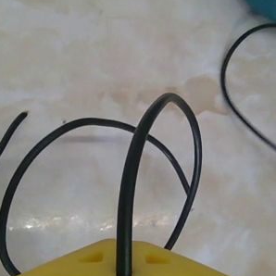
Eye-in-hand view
* **point (98, 187) distance from viewpoint:** 7.6 in
* **point (159, 28) depth from viewpoint:** 9.1 in
* **point-to-point distance point (127, 19)–point (159, 28):** 0.9 in
* **range to point (101, 135):** 7.9 in
